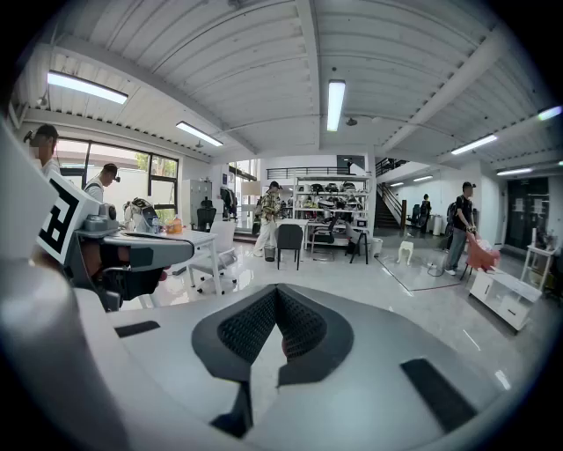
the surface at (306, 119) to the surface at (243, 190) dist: 3.89 m.
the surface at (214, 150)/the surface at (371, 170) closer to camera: The surface at (371, 170).
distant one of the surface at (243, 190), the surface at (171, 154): The surface at (243, 190).
